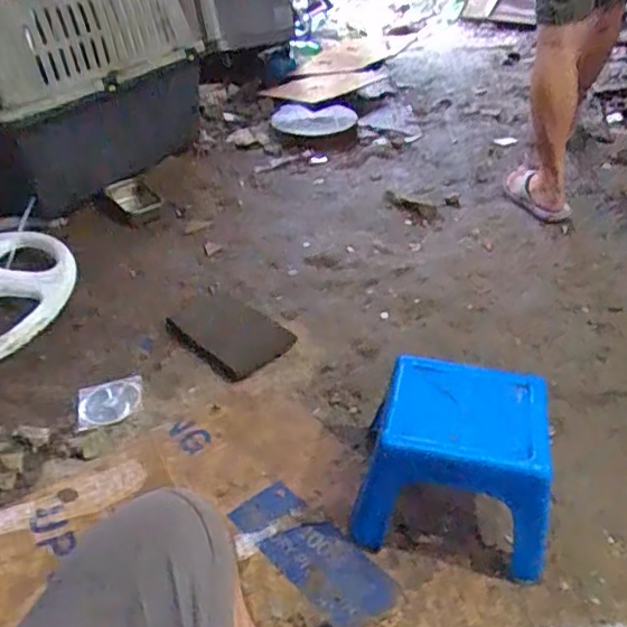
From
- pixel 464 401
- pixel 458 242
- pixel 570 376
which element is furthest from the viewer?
pixel 458 242

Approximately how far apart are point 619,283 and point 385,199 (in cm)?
67.7

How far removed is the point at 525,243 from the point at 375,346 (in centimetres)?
60.3

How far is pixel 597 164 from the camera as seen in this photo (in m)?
2.052

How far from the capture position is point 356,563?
0.999 metres

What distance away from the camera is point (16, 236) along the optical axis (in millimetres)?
1578

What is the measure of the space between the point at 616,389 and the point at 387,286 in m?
0.549

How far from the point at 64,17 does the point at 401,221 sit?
1.018 meters

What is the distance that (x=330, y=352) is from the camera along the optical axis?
1.372 meters

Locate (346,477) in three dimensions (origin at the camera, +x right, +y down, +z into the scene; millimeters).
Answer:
(58, 288, 1149)

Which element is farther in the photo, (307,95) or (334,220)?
(307,95)

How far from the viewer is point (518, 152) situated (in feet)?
7.042

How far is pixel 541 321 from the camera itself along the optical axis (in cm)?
147.8

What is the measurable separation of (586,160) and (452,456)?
148.0 cm

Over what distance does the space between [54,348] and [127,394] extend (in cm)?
20.2

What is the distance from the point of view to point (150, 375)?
1.350 meters

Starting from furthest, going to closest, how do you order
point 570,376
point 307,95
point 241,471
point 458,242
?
point 307,95, point 458,242, point 570,376, point 241,471

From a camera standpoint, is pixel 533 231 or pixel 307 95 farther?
pixel 307 95

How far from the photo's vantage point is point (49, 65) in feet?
5.255

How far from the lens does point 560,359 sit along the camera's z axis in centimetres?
138.9

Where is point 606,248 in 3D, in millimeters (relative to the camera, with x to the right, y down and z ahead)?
(771, -173, 1726)

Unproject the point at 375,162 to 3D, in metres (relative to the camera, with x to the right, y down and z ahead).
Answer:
(0.205, -0.498, 2.167)
